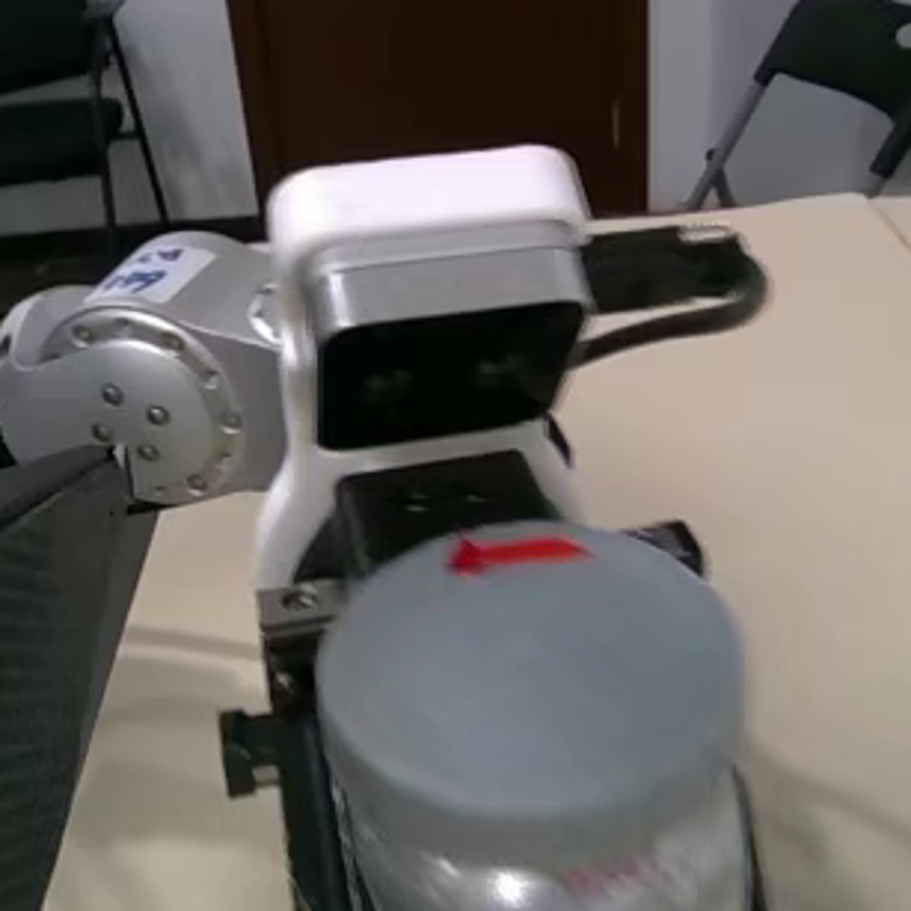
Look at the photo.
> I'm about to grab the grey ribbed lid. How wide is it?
4.4 cm
